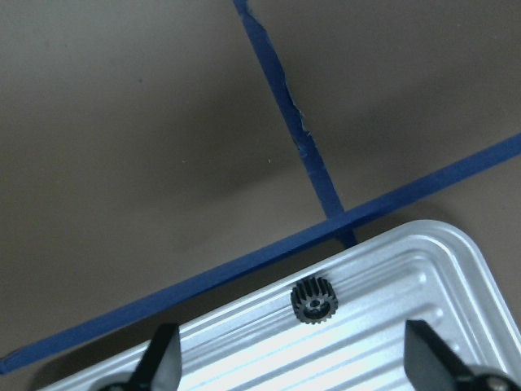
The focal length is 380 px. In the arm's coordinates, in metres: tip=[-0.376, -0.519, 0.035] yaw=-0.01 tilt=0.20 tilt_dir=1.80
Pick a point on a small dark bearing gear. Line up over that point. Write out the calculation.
Small dark bearing gear: pixel (313, 297)
Going straight down, the gripper lands at: (288, 311)
Error right in the picture ≈ 0.012 m
Error up in the picture ≈ 0.010 m
Picture right, in the arm's axes = (cos(yaw), sin(yaw)) = (cos(-0.01), sin(-0.01)) = (1.000, -0.010)
Picture up, in the arm's axes = (-sin(yaw), cos(yaw)) = (0.010, 1.000)
Move = error right × picture right + error up × picture up = 0.012 × (1.000, -0.010) + 0.010 × (0.010, 1.000) = (0.012, 0.010) m
New position = tip + move = (-0.376, -0.519) + (0.012, 0.010) = (-0.364, -0.509) m
Distance to move = √(0.012² + 0.010²) = 0.016 m
Lined up before the move (within 0.02 m)? 0.016 < 0.02, so yes
